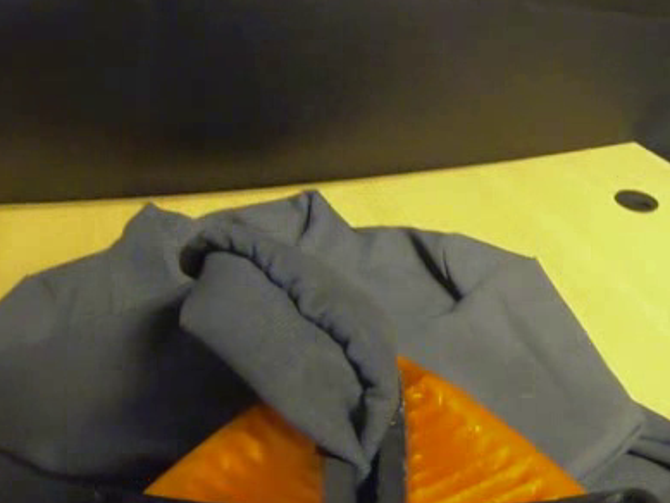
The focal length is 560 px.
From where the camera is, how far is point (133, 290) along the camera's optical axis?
1.348 feet

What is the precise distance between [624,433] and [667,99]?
1.725ft

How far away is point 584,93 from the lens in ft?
1.806

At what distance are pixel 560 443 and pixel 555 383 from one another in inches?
2.28

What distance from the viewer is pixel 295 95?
18.10 inches

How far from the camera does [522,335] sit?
1.241 ft

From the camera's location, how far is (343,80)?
45.7 centimetres

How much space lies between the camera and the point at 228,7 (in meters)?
0.369

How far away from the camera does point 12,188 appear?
1.545 ft

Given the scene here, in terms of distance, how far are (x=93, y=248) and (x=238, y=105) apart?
0.195m

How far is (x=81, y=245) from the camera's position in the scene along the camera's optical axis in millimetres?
460

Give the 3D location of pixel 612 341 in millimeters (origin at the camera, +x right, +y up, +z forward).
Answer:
(213, -92, 395)

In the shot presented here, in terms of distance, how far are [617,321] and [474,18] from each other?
32.2cm

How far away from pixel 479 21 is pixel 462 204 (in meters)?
0.207

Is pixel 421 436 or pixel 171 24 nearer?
pixel 421 436

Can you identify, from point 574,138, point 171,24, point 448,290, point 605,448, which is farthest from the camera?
point 574,138

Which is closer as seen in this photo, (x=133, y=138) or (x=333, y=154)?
(x=133, y=138)

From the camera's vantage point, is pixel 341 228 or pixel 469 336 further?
pixel 341 228

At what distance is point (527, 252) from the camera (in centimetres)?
48.6

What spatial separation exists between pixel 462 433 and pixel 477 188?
486mm

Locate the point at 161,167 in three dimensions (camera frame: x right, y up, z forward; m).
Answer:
(-0.165, 0.084, 0.498)

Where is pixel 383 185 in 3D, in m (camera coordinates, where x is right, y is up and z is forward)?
(0.050, 0.077, 0.566)

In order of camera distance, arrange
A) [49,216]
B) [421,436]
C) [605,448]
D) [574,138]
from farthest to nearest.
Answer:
[574,138], [49,216], [605,448], [421,436]
